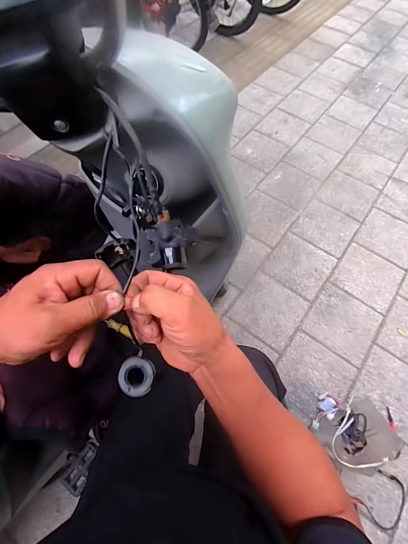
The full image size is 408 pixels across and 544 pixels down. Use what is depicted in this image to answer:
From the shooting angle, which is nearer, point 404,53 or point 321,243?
point 321,243

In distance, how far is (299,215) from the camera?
1340 mm

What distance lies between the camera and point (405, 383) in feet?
3.296

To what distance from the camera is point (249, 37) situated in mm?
1988

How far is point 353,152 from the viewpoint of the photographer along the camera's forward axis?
1.560m

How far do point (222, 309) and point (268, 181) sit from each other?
2.322ft

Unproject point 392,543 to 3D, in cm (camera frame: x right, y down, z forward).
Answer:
(52.0, 74.6, 80.8)

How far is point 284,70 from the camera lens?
187.9 centimetres

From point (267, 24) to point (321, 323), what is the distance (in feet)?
7.144

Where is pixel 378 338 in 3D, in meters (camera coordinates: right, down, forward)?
(0.645, 0.247, 1.088)

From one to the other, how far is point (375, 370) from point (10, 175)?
1.172 m

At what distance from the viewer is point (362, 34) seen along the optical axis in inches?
83.41

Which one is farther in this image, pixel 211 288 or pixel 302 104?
pixel 302 104

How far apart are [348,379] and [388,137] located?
1.369m

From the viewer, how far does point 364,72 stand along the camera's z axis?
190.8cm

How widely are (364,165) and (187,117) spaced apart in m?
1.505

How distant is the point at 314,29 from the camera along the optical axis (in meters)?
2.114

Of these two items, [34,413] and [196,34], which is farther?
[196,34]

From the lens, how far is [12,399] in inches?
16.12

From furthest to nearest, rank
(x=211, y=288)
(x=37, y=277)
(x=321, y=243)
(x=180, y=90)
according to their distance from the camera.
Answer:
(x=321, y=243) > (x=211, y=288) > (x=180, y=90) > (x=37, y=277)

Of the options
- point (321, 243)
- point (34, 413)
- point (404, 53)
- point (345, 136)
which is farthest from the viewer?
point (404, 53)

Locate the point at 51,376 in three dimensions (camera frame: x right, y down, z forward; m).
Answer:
(-0.235, 0.162, 0.454)

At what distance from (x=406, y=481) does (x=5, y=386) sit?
43.47 inches
